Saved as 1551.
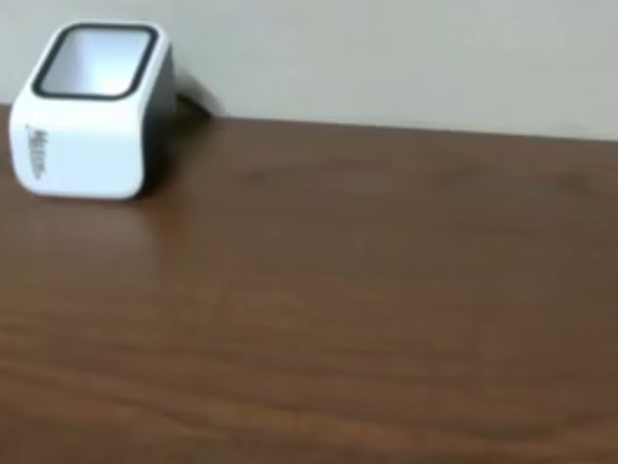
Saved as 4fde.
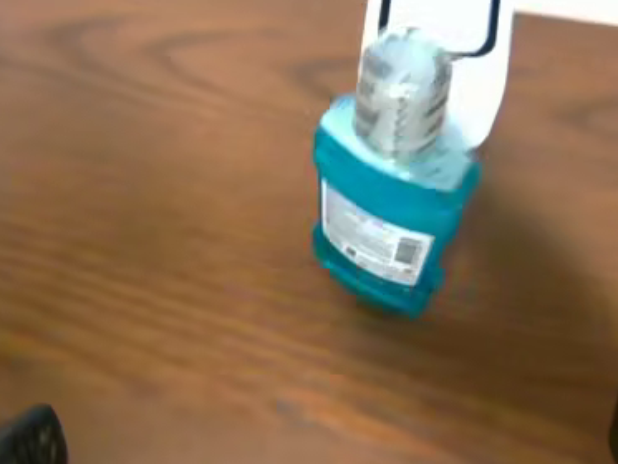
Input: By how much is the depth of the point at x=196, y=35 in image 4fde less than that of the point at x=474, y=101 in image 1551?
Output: 16.1 cm
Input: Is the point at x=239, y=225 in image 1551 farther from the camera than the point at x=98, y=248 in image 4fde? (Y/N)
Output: Y
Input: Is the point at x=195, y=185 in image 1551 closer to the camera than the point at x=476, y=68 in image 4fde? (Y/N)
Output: N
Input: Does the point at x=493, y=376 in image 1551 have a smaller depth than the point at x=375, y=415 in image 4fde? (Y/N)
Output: N
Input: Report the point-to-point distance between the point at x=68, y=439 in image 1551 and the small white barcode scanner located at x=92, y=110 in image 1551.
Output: 23.0 cm
